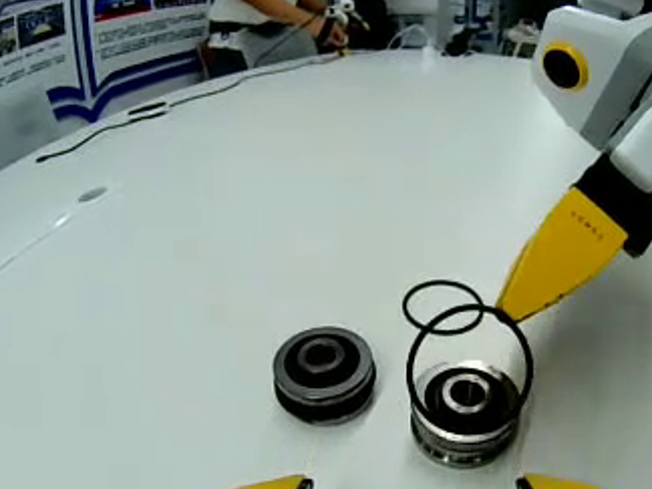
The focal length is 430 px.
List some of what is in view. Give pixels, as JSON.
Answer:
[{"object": "rubber ring", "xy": [409, 373]}]

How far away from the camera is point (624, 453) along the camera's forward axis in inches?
4.80

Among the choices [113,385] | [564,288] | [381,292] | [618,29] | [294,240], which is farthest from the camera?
[294,240]

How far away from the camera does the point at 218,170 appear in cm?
45.5

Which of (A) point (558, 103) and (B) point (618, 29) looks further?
(A) point (558, 103)

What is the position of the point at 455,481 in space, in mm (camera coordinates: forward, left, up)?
(131, -44, -86)

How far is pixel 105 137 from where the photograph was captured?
0.742 metres

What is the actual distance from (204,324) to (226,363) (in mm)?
36

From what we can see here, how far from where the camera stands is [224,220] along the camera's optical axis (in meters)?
0.339

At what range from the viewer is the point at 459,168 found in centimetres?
39.2

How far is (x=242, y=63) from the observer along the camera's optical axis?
4.920 feet

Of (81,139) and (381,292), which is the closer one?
(381,292)

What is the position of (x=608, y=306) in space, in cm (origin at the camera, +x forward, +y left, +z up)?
(19.7, -15.6, -3.3)

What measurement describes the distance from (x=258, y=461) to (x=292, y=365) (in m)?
0.042

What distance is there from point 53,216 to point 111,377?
317 mm

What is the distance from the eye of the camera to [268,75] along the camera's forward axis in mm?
1165

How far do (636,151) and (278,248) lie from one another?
224mm

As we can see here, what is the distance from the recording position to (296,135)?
540 millimetres
